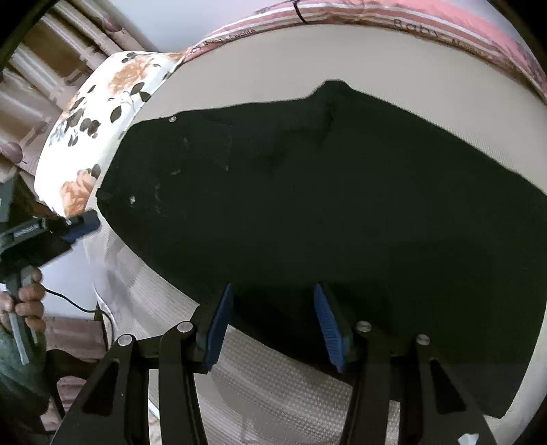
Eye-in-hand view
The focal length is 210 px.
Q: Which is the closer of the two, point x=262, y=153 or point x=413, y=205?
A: Closer: point x=413, y=205
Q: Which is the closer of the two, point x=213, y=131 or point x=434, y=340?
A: Closer: point x=434, y=340
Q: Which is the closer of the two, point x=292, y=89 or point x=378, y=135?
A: Closer: point x=378, y=135
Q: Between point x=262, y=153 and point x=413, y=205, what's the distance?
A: It's about 12.8 cm.
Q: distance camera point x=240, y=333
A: It's roughly 14.0 cm from the lens.
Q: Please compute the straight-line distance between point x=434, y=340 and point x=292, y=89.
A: My estimate is 28.2 cm.
